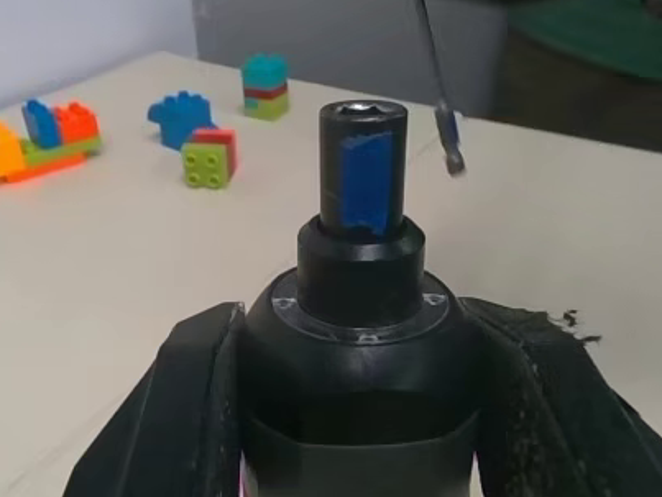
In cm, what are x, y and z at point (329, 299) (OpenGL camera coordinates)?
(0.0, -0.6, -8.0)

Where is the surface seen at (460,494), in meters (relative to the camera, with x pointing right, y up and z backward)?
(0.017, -0.033, -0.087)

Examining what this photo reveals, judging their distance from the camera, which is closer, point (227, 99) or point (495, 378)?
point (495, 378)

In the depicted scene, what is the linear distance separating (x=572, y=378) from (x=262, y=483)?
0.136 feet

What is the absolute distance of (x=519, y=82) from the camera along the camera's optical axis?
2.649 ft

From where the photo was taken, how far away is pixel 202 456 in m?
0.063

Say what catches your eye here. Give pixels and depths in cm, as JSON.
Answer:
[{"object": "electric screwdriver", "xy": [355, 409], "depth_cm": 7.6}]

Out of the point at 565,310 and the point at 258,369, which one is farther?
the point at 565,310

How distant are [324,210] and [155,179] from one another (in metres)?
0.466

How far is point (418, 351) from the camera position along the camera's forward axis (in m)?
0.078

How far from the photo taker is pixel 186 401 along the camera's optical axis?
0.069m

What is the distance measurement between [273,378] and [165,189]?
0.448 meters

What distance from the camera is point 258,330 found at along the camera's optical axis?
0.084 m

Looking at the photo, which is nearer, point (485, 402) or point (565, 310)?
point (485, 402)

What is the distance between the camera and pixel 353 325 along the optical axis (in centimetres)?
8.0

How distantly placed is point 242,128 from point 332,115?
54.2 cm

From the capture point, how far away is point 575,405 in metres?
0.068

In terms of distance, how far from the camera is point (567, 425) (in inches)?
2.58
